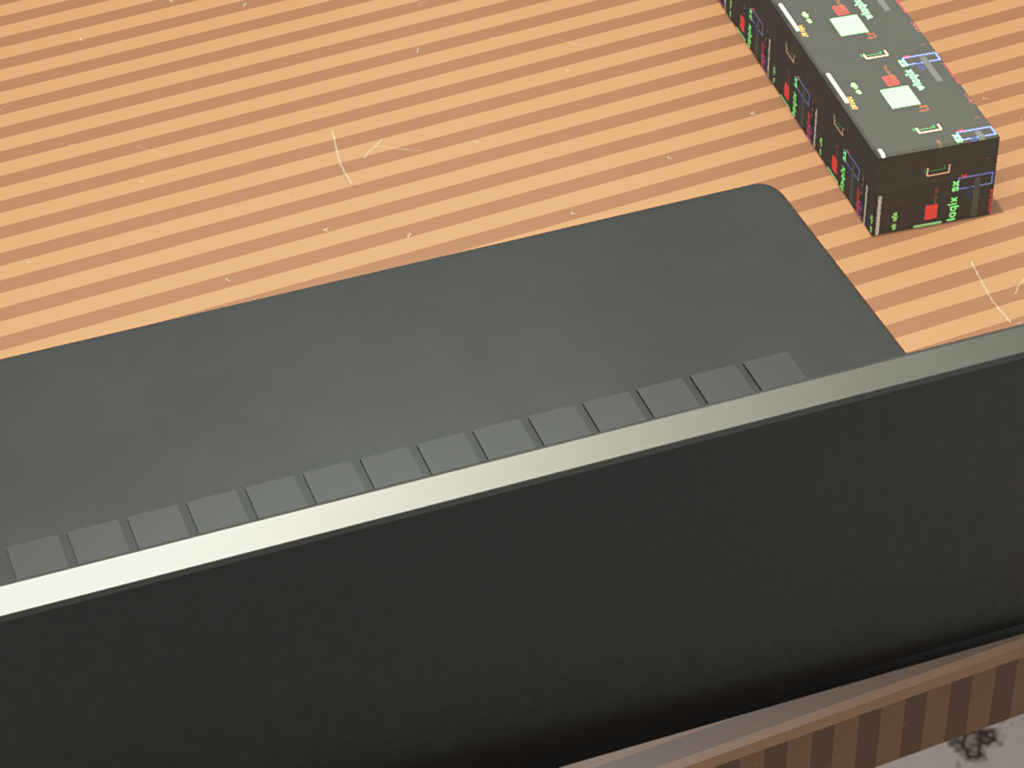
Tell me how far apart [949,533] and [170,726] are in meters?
0.208

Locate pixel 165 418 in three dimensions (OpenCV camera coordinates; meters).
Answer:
(-0.113, 0.011, 0.865)

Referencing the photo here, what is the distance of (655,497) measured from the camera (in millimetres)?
592

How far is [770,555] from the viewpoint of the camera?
65.5cm

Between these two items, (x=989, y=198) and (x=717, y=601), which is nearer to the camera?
(x=717, y=601)

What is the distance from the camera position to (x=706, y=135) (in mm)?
1006

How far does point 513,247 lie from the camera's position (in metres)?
0.933

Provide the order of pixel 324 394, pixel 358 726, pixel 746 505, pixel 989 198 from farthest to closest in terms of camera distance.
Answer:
pixel 989 198 > pixel 324 394 > pixel 358 726 > pixel 746 505

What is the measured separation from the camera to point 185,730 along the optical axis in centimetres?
62.7

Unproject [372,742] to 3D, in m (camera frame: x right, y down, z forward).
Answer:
(-0.036, 0.092, 0.684)

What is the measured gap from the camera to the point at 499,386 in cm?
87.4

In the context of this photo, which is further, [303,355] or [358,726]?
[303,355]

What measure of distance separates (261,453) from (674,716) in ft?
0.568

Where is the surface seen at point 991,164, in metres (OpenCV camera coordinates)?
(0.171, -0.078, 0.948)

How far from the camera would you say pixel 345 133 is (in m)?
1.011

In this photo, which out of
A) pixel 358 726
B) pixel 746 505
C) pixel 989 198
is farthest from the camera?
pixel 989 198

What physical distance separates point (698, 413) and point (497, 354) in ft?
1.046

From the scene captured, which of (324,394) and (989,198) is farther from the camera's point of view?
(989,198)

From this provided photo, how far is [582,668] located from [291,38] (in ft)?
1.457

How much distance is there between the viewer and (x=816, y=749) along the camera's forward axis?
77.9cm

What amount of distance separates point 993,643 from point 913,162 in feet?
0.690

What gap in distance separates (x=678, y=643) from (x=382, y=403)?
0.665 ft

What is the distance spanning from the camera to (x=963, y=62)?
104.2cm
